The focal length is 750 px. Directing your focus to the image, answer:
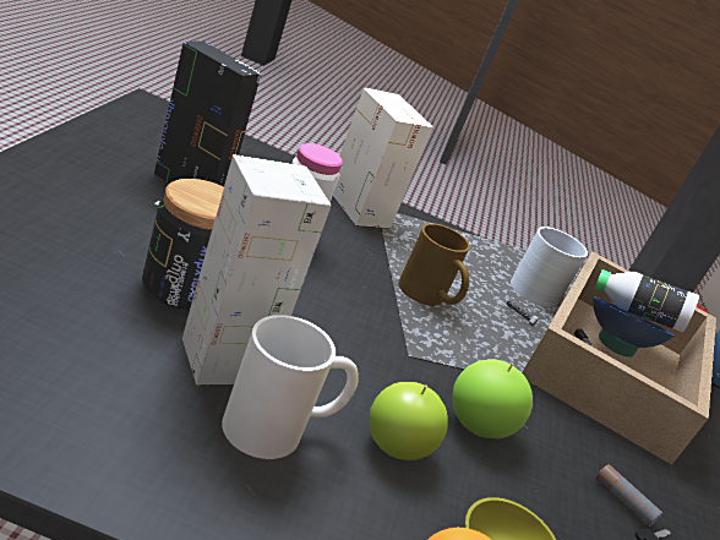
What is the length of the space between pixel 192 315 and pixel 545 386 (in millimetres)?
425

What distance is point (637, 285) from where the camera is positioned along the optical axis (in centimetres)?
101.1

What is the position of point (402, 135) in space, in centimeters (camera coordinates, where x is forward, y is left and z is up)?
(101.9, -5.7, 18.2)

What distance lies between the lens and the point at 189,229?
730 mm

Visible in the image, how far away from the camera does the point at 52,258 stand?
30.63 inches

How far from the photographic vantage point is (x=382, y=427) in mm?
669

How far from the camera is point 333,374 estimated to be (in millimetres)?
775

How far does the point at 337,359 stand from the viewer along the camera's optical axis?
25.39 inches

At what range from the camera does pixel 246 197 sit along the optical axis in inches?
23.94

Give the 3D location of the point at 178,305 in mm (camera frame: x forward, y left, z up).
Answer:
(771, 185, -37)

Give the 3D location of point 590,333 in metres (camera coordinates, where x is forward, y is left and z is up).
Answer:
(1.044, -0.326, -0.090)

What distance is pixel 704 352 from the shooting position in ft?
3.113

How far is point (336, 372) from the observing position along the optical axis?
77.8 centimetres

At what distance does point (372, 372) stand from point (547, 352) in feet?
0.712
